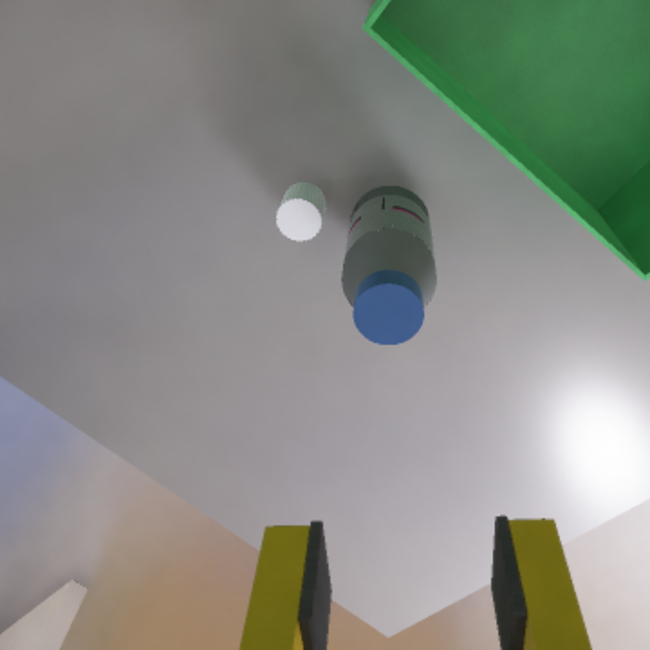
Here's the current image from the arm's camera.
Am I, at my fingertips, closer than 10 centimetres to the bin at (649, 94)? Yes or no?
=> no
How far forward of the tool tip is the bottle, along the tool axis (cm)?
=> ~16.2 centimetres
tool tip to the point at (297, 147), in tool frame
Report lengths in cm.
=> left 5.2 centimetres, up 1.5 centimetres, forward 24.7 centimetres
How much approach distance remains between the fingertips and the cap (cm)?
=> ~22.1 centimetres
Measure how far the point at (501, 439) is from the gripper's fingertips. Report lengths in cm.
=> ~31.7 centimetres
